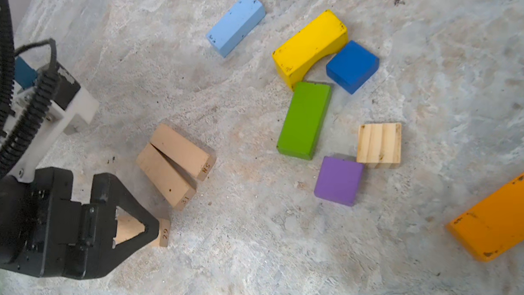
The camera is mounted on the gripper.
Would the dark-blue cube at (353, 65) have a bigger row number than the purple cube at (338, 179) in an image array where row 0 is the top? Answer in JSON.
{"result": "no"}

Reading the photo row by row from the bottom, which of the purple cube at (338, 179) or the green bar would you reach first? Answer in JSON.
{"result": "the purple cube"}

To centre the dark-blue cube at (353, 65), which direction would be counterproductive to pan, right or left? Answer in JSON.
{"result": "left"}

